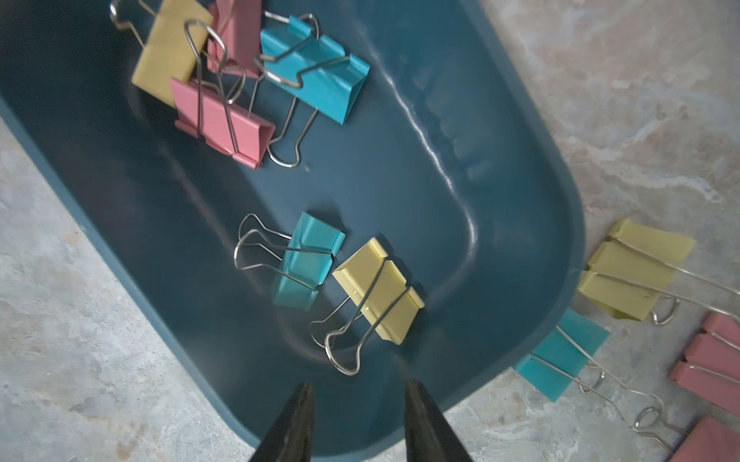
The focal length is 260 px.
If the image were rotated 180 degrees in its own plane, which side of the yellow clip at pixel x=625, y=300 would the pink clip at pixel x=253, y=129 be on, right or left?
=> right
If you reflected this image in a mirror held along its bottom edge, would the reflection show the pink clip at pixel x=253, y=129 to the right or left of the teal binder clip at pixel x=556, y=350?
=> left
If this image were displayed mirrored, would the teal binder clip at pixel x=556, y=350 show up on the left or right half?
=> left
